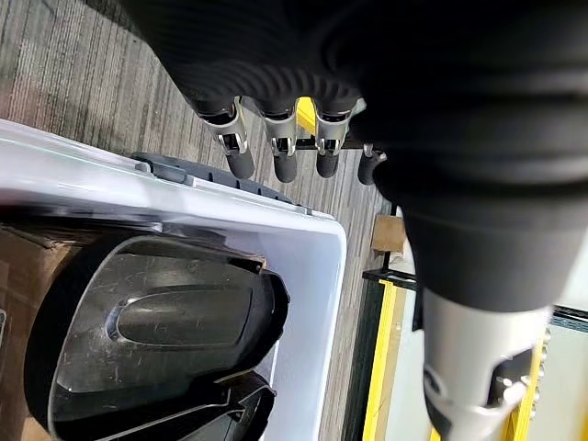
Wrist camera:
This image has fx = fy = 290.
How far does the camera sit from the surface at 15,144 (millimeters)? Roughly 105 millimeters from the viewpoint.
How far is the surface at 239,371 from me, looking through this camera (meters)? It's about 0.311 meters away.
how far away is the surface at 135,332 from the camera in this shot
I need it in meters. Maybe 0.206 meters.
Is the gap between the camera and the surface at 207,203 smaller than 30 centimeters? Yes
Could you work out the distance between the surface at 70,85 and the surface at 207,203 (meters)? That's roughly 0.450 meters.
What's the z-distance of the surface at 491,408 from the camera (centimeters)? About 6.5 centimeters.
